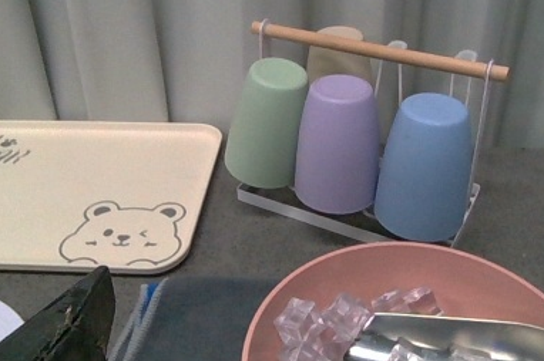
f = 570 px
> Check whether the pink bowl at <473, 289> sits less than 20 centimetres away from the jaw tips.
Nope
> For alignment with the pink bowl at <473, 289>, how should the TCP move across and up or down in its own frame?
Right by 11.7 centimetres, down by 20.2 centimetres
